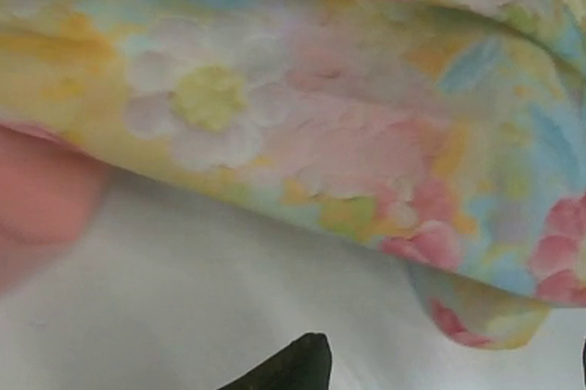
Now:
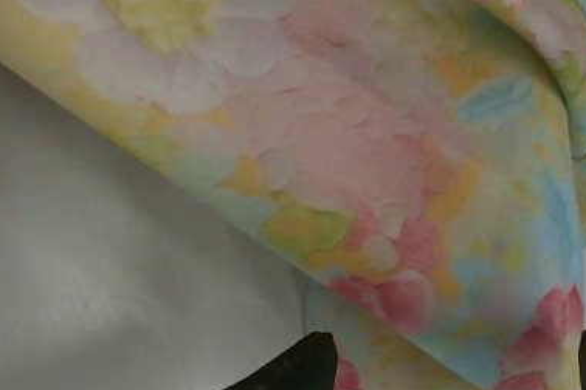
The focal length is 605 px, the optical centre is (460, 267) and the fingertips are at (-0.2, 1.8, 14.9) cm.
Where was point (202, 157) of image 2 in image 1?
[261, 188]
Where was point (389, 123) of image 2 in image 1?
[383, 117]
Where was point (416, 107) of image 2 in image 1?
[402, 98]
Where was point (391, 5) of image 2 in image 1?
[366, 28]
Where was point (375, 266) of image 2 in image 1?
[402, 226]
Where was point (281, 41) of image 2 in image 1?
[290, 91]
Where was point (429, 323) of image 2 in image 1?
[461, 256]
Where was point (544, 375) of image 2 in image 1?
[572, 271]
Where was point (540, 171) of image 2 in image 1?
[523, 107]
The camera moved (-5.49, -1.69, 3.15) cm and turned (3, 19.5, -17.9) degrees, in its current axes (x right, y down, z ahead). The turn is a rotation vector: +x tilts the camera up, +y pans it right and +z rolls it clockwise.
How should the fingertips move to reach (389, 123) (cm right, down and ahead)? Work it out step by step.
In image 1: (383, 117)
Lens distortion: small
Corrected for the turn = (383, 117) rotated by (-3, -19.5, 17.9) degrees = (213, 86)
Parallax in x = 213 − 389 = -176 px
Pixels from centre = 213 − 460 = -247 px
Depth = (focal length × move right − pixels from centre × move ahead) ÷ parallax = (605 × (-5.49) − (-247) × 3.15) ÷ (-176) = (-3321.45 − (-778.05)) ÷ (-176) = -2543.4 ÷ (-176) = 14.5 cm
Right of the camera = (x − centre x) × depth ÷ focal length = (389 − 460) × 14.5 ÷ 605 = -1.7 cm
Down from the camera = (y − centre y) × depth ÷ focal length = (123 − 267) × 14.5 ÷ 605 = -3.5 cm
Offset = (right, down, depth) − fingertips = (-1.7, -3.5, 14.5) − (-0.2, 1.8, 14.9) = (-1.5, -5.3, -0.4) cm
Between the fingers? no
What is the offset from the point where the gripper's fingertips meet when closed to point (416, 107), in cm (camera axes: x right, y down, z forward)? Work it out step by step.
In image 1: (402, 98)
Lens distortion: small
Corrected for the turn = (402, 98) rotated by (-3, -19.5, 17.9) degrees = (241, 76)
Parallax in x = 241 − 416 = -175 px
Pixels from centre = 241 − 460 = -219 px
Depth = (focal length × move right − pixels from centre × move ahead) ÷ parallax = (605 × (-5.49) − (-219) × 3.15) ÷ (-175) = (-3321.45 − (-689.85)) ÷ (-175) = -2631.6 ÷ (-175) = 15.0 cm
Right of the camera = (x − centre x) × depth ÷ focal length = (416 − 460) × 15.0 ÷ 605 = -1.1 cm
Down from the camera = (y − centre y) × depth ÷ focal length = (107 − 267) × 15.0 ÷ 605 = -4.0 cm
Offset = (right, down, depth) − fingertips = (-1.1, -4.0, 15.0) − (-0.2, 1.8, 14.9) = (-0.9, -5.8, 0.1) cm
Between the fingers? no
